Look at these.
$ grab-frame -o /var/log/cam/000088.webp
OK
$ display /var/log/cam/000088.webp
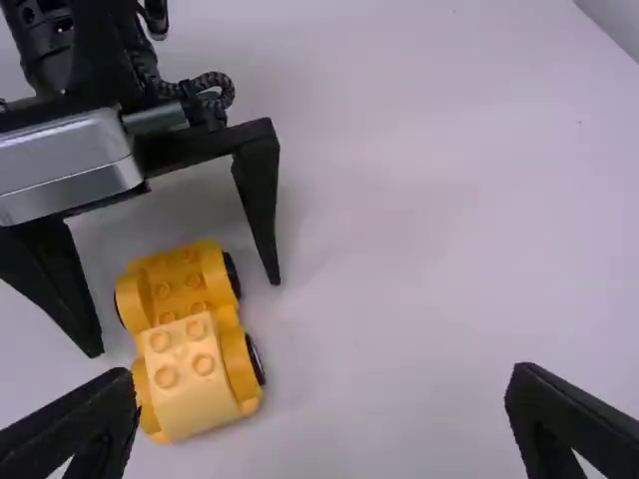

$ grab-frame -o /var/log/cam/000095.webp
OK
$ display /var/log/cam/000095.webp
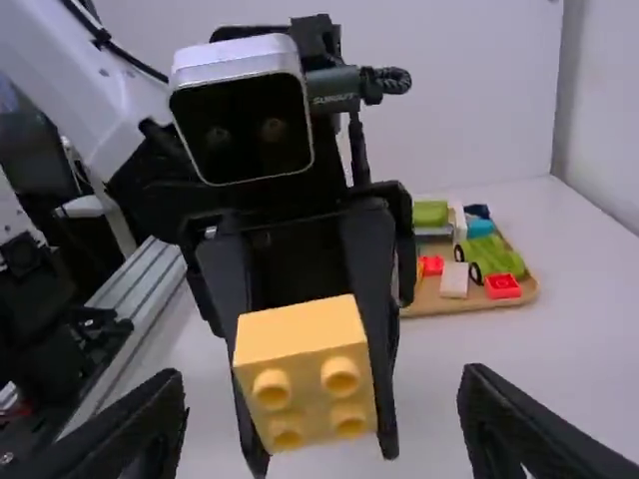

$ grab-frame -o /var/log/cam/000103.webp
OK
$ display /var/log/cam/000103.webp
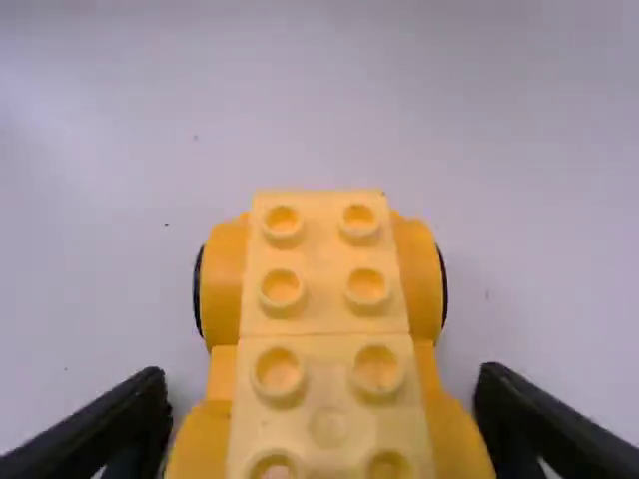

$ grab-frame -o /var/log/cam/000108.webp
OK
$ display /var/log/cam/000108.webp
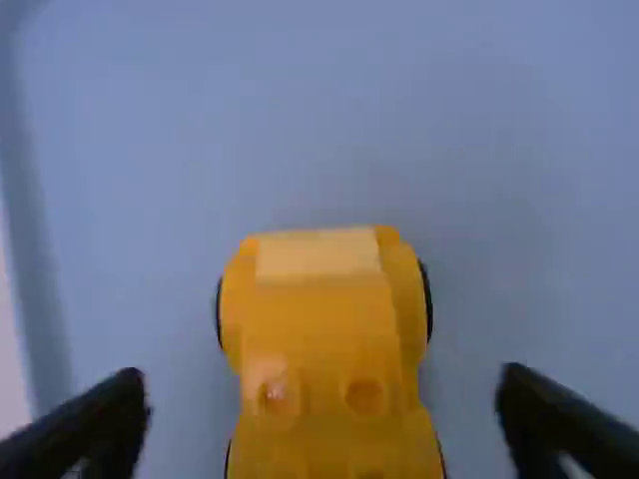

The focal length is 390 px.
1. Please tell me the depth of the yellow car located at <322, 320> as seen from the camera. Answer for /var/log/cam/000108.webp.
3 inches
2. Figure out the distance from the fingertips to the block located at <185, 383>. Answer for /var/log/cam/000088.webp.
4 inches
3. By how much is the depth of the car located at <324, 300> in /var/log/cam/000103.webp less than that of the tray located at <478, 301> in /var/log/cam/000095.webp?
15 inches
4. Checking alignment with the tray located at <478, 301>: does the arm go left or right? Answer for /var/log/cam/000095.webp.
Right
